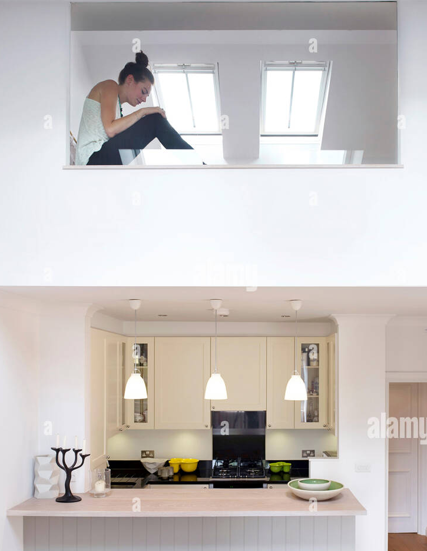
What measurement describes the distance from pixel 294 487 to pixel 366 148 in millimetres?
2370

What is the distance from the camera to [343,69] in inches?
128

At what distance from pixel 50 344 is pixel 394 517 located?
4.82 metres

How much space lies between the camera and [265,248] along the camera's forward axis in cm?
314

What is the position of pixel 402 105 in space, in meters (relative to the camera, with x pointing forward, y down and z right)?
(3.18, -0.93, 1.04)

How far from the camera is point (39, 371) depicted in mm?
4167

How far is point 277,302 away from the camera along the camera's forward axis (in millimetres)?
4069

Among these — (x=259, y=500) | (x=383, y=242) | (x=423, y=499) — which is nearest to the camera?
(x=383, y=242)

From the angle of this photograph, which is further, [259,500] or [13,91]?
[259,500]

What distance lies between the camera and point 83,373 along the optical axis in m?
4.17

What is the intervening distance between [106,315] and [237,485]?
224 cm

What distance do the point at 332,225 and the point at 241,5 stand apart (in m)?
1.30

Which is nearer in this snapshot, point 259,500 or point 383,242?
point 383,242

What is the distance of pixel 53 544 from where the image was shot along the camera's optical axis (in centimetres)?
394

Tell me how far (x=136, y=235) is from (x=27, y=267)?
617 mm

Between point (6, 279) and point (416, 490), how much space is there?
563 cm

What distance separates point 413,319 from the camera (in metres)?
5.40

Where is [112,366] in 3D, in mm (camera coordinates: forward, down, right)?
(5213, 827, -912)

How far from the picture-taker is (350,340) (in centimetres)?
510

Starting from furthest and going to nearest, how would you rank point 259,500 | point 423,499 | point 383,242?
point 423,499 > point 259,500 > point 383,242

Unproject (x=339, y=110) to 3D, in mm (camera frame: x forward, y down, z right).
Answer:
(3227, -913, 699)

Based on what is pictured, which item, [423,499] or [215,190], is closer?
[215,190]

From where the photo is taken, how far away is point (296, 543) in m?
3.98
